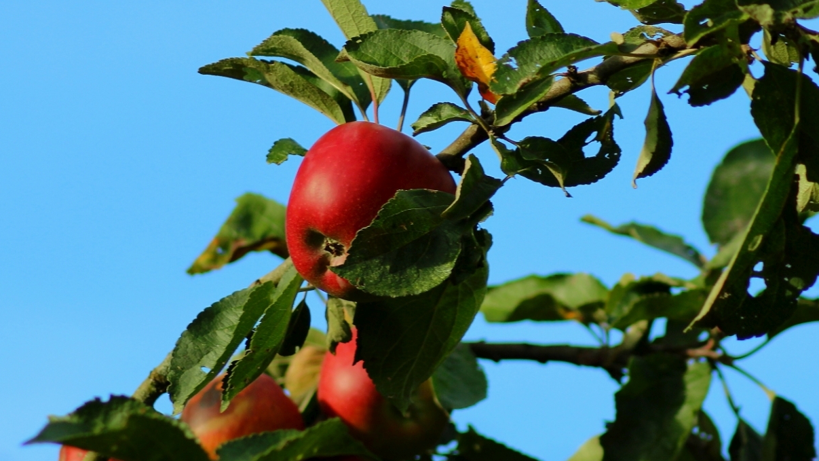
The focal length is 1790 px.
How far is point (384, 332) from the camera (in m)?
0.768
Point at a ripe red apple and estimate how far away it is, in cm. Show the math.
Pixel: (351, 194)
Endpoints: (293, 263), (402, 133)
Apparent size = sqrt((402 - 293)^2 + (263 - 133)^2) = 170 px
Real size ≈ 7.1 cm
Distance = focal length * real size / apparent size = 1790 * 7.1 / 170 = 74.8 cm
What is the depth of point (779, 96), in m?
0.732
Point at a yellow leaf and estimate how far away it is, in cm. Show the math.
Pixel: (475, 62)
Endpoints: (463, 24), (493, 102)
Apparent size = sqrt((493 - 463)^2 + (102 - 24)^2) = 84 px
Real size ≈ 3.5 cm
Distance = focal length * real size / apparent size = 1790 * 3.5 / 84 = 74.6 cm
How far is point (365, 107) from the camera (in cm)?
80.5
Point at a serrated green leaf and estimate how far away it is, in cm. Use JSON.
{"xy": [133, 439], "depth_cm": 67.1}
